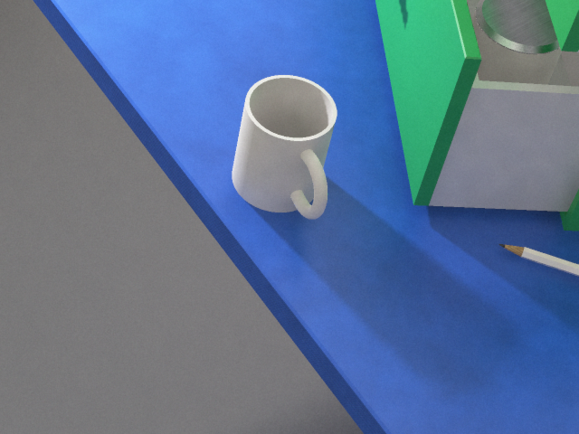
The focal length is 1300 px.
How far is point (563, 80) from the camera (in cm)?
113.0
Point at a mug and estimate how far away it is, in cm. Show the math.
Position in the image: (281, 160)
Opposite edges: (274, 211), (299, 77)
Apparent span = √((299 - 274)² + (211 - 77)²) = 136 px
Real span ≈ 10.4 cm
Distance = focal length × real span / apparent span = 1300 × 10.4 / 136 = 99.4 cm
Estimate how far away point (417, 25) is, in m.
1.02
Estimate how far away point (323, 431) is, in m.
1.70
